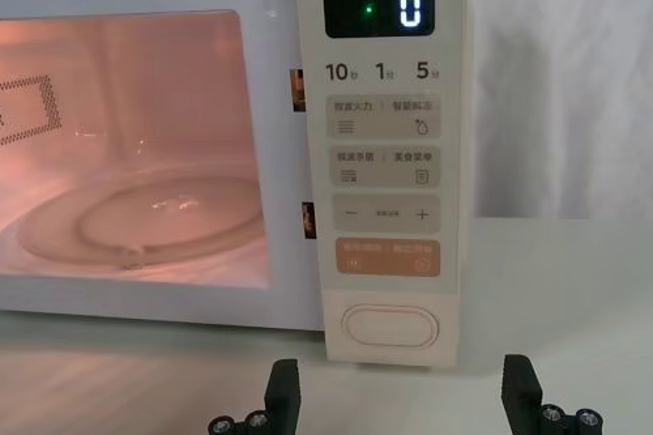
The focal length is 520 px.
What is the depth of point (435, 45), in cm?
24.6
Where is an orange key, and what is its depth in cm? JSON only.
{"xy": [389, 257], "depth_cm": 29.1}
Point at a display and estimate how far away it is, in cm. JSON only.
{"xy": [378, 12], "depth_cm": 24.3}
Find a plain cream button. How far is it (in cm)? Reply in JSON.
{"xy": [389, 325], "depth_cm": 30.8}
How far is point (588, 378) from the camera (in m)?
0.32
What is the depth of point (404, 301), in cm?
30.0
